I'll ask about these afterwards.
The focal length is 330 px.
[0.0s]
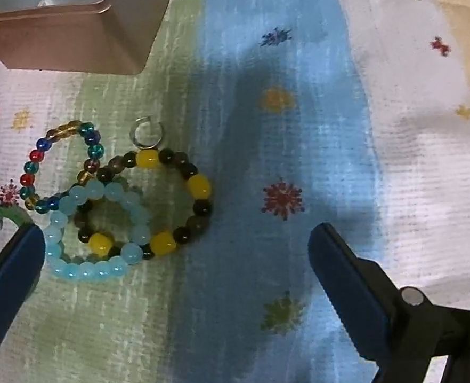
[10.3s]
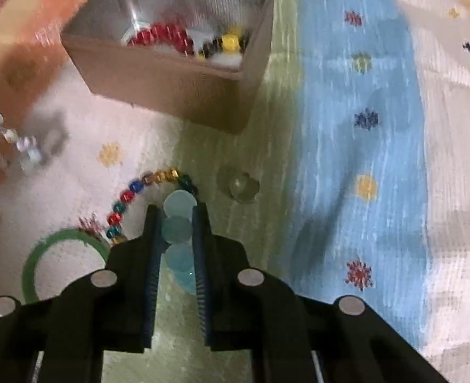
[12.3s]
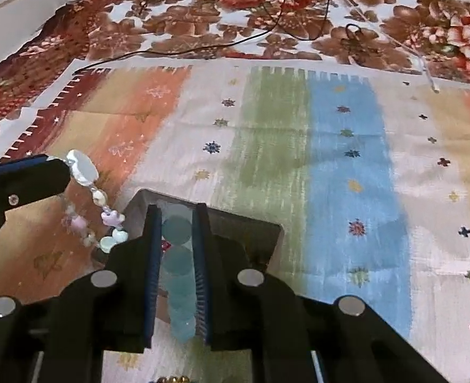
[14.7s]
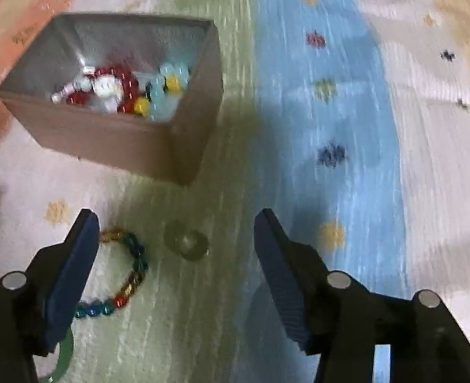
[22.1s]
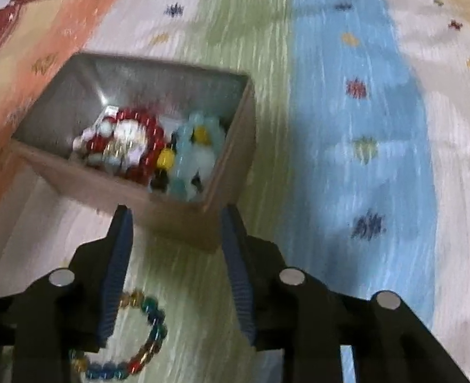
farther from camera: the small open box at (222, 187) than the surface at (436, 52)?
no

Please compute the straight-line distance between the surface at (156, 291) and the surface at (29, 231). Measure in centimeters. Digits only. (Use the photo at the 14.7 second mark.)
10.8

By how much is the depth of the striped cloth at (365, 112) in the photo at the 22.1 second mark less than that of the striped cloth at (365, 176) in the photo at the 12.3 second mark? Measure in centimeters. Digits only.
15.1

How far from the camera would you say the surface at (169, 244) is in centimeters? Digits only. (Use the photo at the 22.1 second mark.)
21.4

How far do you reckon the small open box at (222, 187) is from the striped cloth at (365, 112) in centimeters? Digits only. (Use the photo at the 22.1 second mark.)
14.5

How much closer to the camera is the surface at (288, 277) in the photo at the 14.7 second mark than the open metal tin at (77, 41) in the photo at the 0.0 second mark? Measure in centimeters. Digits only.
9.2

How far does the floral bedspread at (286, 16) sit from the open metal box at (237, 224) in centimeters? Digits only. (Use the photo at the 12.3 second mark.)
66.0

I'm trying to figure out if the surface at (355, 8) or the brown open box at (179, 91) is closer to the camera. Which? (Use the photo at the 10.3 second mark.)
brown open box at (179, 91)

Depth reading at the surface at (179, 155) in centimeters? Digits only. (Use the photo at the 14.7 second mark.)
19.3

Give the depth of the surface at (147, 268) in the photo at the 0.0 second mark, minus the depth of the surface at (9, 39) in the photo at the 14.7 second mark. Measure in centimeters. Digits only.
-11.9

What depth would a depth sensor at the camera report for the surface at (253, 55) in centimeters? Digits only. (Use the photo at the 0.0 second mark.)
21.2

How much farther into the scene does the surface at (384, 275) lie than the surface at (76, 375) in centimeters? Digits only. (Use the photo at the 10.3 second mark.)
15.1

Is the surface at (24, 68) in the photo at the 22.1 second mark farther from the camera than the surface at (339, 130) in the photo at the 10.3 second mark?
yes

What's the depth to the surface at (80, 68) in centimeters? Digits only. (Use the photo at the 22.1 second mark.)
22.1

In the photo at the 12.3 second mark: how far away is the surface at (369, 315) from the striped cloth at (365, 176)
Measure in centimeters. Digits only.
35.2

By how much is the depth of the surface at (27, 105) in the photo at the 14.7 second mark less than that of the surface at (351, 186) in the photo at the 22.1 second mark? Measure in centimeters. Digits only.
4.4

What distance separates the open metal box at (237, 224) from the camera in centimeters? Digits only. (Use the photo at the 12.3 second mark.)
29.6

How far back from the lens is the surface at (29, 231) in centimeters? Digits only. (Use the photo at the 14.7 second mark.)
20.8

